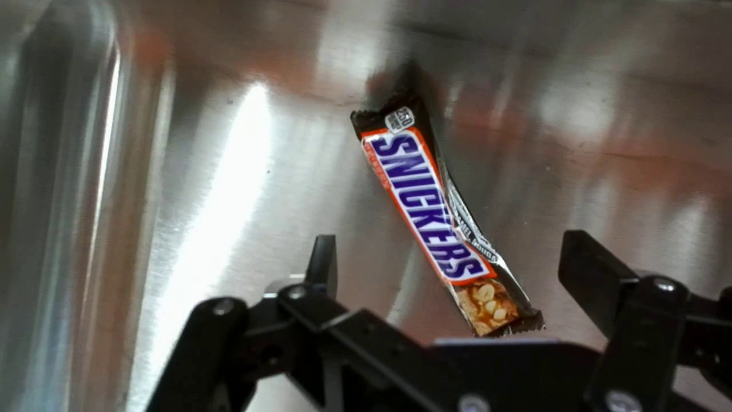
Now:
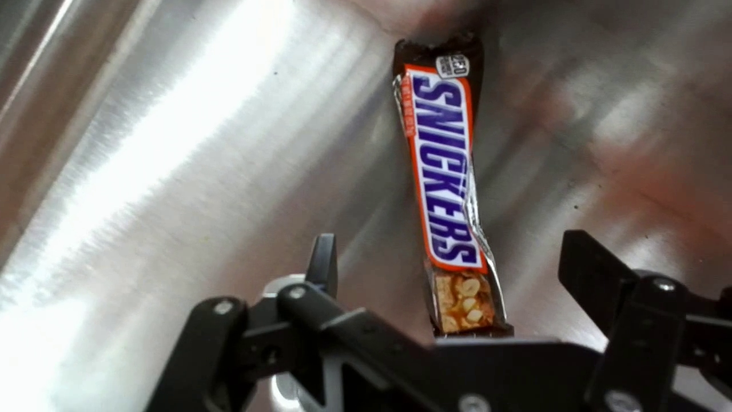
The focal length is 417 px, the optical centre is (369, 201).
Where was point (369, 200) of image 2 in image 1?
[379, 245]
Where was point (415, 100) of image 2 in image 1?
[380, 159]
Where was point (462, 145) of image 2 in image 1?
[432, 181]
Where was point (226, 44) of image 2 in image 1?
[221, 164]
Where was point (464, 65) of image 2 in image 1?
[409, 115]
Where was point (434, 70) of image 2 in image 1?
[386, 129]
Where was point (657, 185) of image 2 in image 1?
[625, 141]
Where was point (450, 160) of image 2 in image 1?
[427, 197]
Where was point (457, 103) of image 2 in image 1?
[414, 148]
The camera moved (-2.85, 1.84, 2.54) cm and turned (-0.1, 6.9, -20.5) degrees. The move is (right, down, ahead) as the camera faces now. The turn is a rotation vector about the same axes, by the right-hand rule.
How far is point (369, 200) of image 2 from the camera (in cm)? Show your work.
In image 1: (379, 245)
Lens distortion: small
Corrected for the turn = (379, 245) rotated by (0.1, -6.9, 20.5) degrees = (314, 236)
Parallax in x = 314 - 369 = -55 px
Pixels from centre = 314 - 369 = -55 px
Depth = (focal length · move right - pixels from centre · move ahead) / parallax = (417 · (-2.85) - (-55) · 2.54) / (-55) = (-1188.45 - (-139.7)) / (-55) = -1048.75 / (-55) = 19.1 cm
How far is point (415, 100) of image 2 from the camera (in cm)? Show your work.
In image 1: (380, 159)
Lens distortion: small
Corrected for the turn = (380, 159) rotated by (0.1, -6.9, 20.5) degrees = (345, 156)
Parallax in x = 345 - 415 = -70 px
Pixels from centre = 345 - 369 = -24 px
Depth = (focal length · move right - pixels from centre · move ahead) / parallax = (417 · (-2.85) - (-24) · 2.54) / (-70) = (-1188.45 - (-60.96)) / (-70) = -1127.49 / (-70) = 16.1 cm
